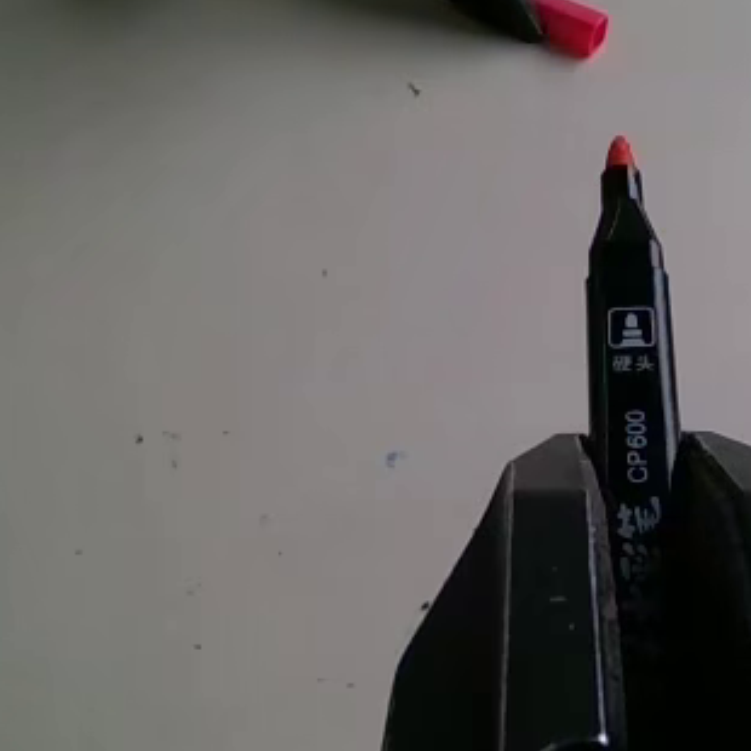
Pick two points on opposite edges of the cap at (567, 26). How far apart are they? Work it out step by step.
Real span ~ 2.2 cm
Opposite edges: (537, 14), (604, 41)
Span in the image = sqrt((604 - 537)**2 + (41 - 14)**2) = 72 px
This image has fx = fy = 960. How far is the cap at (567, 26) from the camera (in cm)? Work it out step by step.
Depth = focal length * real span / span in the image = 960 * 2.2 / 72 = 29.3 cm
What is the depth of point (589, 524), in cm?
7.4
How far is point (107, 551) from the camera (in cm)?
19.2
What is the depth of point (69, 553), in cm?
19.1
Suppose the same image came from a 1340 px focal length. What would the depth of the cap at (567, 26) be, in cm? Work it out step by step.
Depth = focal length * real span / span in the image = 1340 * 2.2 / 72 = 40.9 cm
